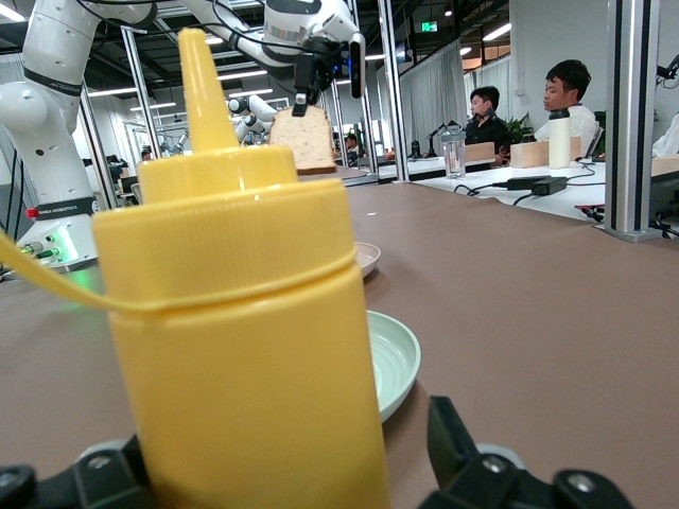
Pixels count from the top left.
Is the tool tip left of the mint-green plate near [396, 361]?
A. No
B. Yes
B. Yes
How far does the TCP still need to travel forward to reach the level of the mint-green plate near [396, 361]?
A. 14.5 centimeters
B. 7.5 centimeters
A. 14.5 centimeters
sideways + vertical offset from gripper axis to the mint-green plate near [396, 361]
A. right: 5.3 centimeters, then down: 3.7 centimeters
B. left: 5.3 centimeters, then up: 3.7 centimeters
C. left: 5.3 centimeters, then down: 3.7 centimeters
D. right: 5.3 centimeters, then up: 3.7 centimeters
A. right: 5.3 centimeters, then down: 3.7 centimeters
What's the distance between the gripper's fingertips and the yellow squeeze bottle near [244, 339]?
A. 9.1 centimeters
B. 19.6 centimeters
A. 9.1 centimeters
